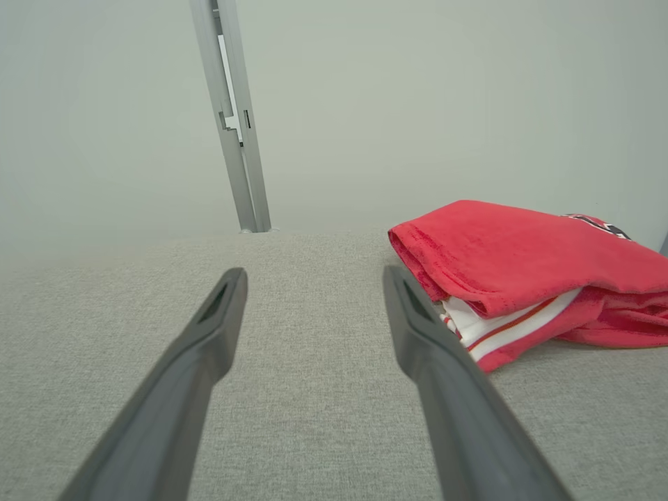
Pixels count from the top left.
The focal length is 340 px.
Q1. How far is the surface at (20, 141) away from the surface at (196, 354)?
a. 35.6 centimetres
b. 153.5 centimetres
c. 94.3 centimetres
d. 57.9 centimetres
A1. c.

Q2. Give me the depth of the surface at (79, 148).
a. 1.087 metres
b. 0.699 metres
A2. b.

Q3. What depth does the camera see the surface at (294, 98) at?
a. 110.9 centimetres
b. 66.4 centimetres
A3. b.

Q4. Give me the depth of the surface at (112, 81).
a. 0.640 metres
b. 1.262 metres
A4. a.

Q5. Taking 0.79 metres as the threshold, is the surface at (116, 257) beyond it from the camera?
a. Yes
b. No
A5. b.

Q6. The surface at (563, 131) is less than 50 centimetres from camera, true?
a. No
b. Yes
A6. a.

